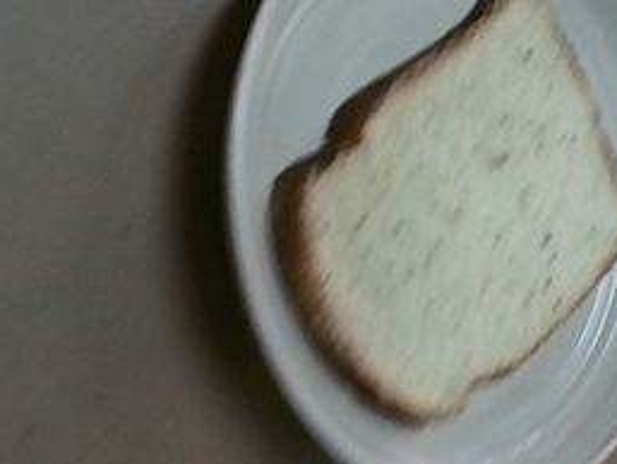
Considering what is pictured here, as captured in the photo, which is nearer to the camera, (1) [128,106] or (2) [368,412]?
(1) [128,106]

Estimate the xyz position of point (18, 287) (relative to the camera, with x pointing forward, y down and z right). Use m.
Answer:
(0.230, 0.013, -0.066)

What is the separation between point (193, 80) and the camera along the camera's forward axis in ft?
0.848

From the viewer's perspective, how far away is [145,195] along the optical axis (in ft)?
0.818

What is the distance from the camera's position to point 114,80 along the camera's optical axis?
0.808ft

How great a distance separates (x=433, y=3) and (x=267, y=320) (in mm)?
123

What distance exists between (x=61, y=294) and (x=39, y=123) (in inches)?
1.62

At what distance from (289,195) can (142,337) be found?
0.052 m

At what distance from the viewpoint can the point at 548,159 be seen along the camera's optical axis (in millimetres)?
305

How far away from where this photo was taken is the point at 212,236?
0.259 meters

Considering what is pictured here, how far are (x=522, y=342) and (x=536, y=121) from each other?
7.3 cm

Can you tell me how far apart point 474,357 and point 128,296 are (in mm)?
108

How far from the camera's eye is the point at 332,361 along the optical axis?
0.856 feet

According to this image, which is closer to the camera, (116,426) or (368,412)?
(116,426)

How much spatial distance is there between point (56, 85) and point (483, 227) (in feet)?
0.427

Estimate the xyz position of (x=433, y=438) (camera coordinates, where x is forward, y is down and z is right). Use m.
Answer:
(0.286, 0.064, 0.039)

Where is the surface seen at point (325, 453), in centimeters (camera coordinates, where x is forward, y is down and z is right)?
(27.7, 6.5, 0.6)

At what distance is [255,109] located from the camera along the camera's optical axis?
0.827ft

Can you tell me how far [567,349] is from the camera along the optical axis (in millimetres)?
321

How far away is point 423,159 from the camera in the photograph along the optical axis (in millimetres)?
274
